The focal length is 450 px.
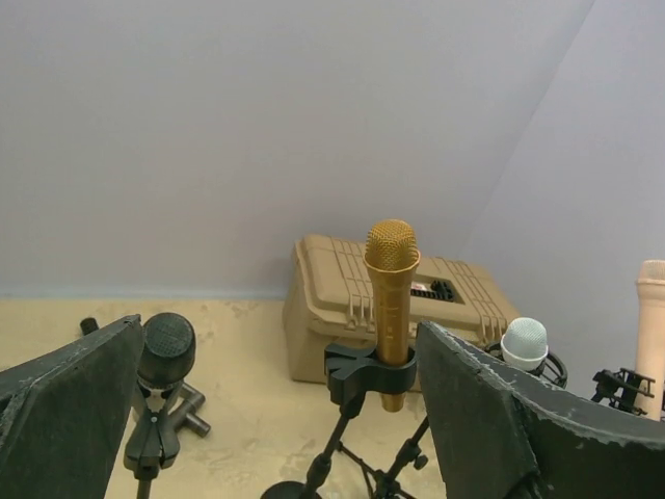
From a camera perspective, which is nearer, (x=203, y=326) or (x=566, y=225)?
(x=203, y=326)

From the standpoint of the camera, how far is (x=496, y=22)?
2.939ft

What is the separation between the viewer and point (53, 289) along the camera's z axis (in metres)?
0.83

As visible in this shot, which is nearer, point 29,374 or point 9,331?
point 29,374

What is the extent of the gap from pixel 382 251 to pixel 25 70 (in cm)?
61.9

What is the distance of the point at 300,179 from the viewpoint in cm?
91.8

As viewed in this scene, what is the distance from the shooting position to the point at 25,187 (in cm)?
71.6

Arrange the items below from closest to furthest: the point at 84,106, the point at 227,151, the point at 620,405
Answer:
the point at 620,405
the point at 84,106
the point at 227,151

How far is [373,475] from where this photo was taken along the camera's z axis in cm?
66.9

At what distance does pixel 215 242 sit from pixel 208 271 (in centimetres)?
7.4

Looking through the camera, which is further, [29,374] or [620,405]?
[620,405]

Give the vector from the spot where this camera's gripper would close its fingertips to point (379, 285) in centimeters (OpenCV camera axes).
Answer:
(5.9, 0.6, 25.4)

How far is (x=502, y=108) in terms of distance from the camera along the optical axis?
1.02 meters

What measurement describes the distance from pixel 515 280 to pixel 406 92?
1.695ft

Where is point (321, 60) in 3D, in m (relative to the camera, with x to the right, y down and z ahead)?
(-0.021, -0.338, 0.801)

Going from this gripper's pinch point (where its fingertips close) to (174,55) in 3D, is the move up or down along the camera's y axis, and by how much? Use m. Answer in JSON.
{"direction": "up", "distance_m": 0.337}

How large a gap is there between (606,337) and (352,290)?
525mm

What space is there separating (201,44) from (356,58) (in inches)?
11.14

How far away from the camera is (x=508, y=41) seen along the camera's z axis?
3.051 feet

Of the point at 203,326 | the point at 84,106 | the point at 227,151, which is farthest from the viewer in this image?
the point at 203,326

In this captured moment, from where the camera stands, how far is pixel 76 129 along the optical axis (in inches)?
27.59

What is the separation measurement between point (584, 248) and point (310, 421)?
2.145ft

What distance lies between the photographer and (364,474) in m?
0.71

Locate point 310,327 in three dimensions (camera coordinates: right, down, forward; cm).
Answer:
(-3.9, 13.3, 75.4)

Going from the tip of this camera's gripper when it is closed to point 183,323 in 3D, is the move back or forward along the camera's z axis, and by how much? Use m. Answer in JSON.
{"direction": "forward", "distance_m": 0.152}

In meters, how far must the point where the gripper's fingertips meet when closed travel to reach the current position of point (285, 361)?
0.76

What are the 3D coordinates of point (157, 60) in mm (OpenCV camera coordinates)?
(-281, -302, 696)
